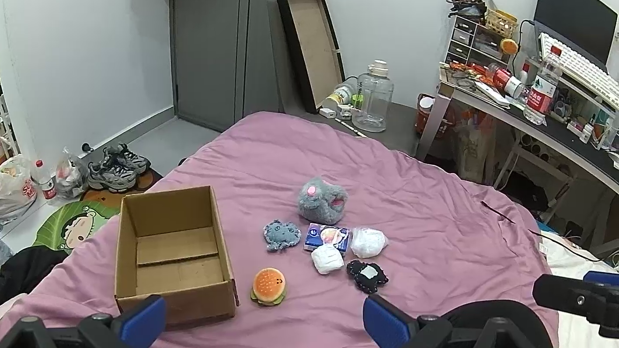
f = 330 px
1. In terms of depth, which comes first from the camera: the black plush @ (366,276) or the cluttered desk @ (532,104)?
The black plush, I think.
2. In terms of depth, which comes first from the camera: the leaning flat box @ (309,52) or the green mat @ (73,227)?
The leaning flat box, I think.
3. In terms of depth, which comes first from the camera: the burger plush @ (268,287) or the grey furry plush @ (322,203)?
The burger plush, I think.
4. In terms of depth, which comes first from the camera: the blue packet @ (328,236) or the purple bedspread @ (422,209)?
The blue packet, I think.
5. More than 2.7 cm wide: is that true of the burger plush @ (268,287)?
Yes.
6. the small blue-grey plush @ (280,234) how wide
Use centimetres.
About 6.4 cm, judging by the image.
